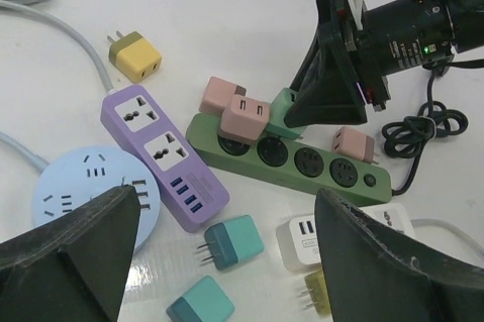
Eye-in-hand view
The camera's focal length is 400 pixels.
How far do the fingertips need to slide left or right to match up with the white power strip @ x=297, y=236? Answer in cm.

Right 6.3 cm.

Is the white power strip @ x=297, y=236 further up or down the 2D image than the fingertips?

Down.

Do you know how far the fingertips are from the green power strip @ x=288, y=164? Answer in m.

0.292 m.

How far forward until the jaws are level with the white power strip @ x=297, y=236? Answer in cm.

10.1 cm.

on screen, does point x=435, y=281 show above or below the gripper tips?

Below.

